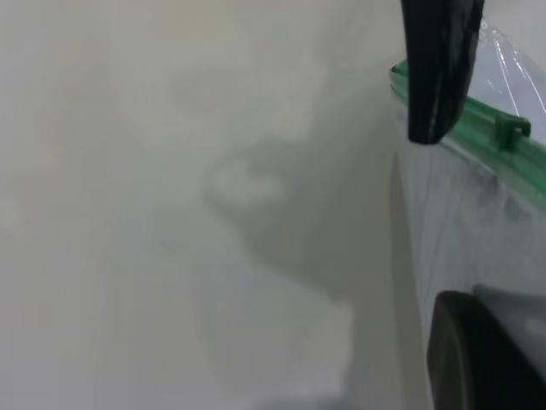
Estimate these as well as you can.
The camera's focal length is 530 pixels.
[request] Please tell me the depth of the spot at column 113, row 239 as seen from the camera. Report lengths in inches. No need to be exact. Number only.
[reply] 13
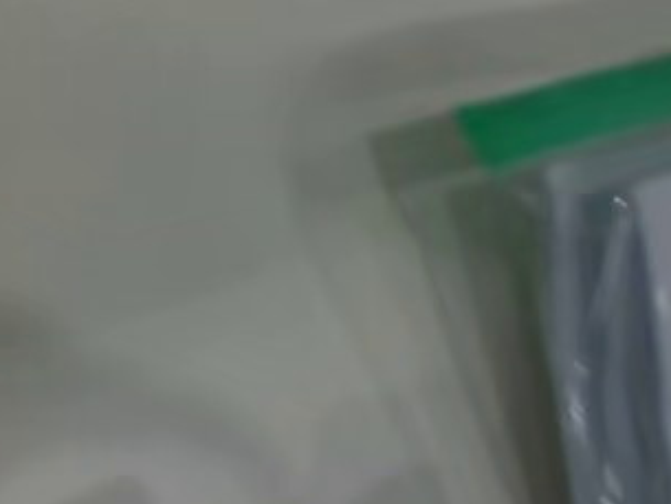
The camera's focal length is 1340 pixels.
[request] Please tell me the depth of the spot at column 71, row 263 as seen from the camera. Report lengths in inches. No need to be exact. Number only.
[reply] 8
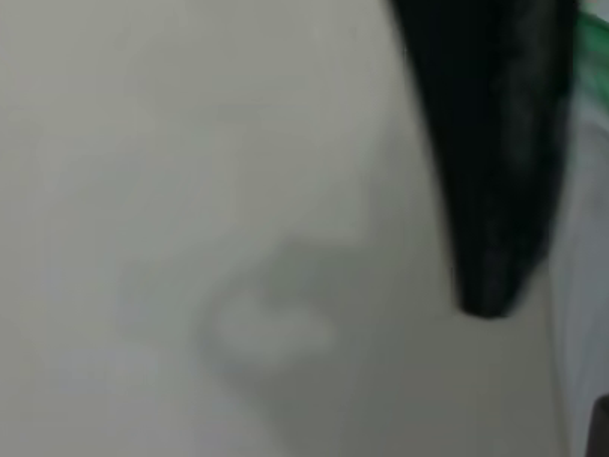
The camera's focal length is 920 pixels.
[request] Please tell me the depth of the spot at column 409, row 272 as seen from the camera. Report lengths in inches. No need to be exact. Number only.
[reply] 13
